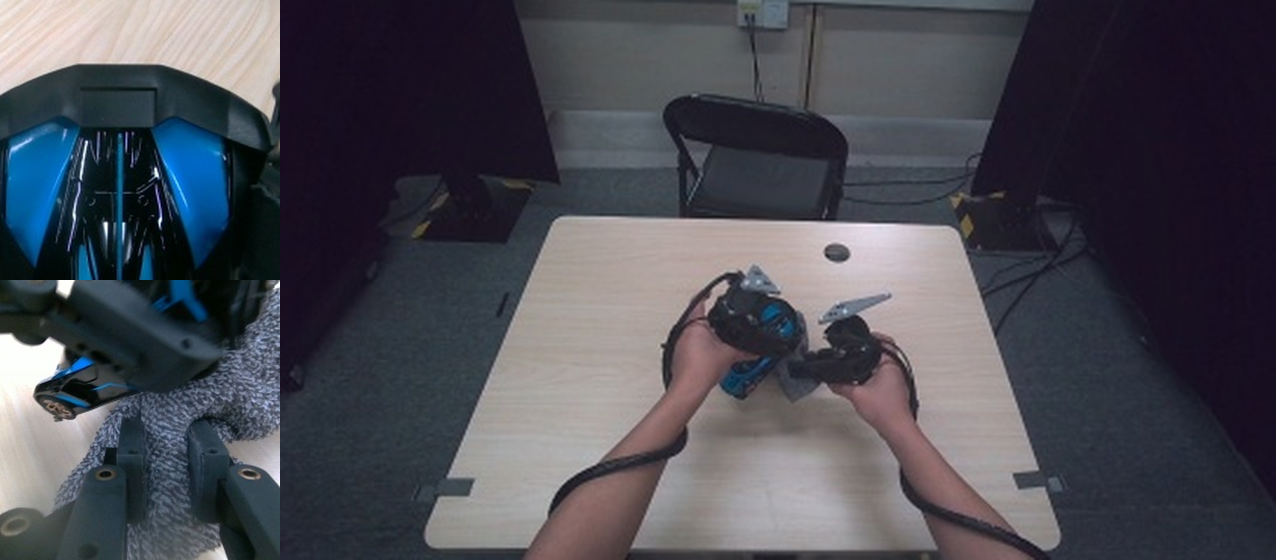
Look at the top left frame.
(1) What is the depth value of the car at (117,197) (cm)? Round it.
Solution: About 8 cm from the camera.
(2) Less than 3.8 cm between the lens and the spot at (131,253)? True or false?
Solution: False
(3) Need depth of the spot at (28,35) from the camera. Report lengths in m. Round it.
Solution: Close to 0.27 m.
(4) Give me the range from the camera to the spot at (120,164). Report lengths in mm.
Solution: Depth: 75 mm.
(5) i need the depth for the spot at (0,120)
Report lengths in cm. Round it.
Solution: Looks like 7 cm.
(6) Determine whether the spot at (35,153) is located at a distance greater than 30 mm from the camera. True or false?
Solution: True
